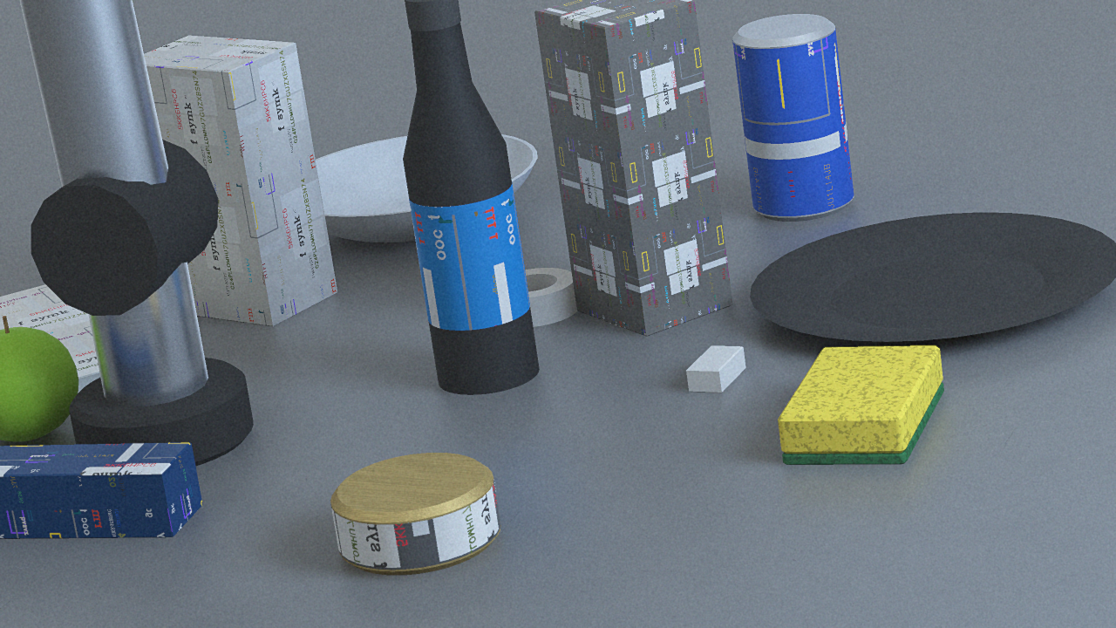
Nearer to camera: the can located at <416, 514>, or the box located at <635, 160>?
can
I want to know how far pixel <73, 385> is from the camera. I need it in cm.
193
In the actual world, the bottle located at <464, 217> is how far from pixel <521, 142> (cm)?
39
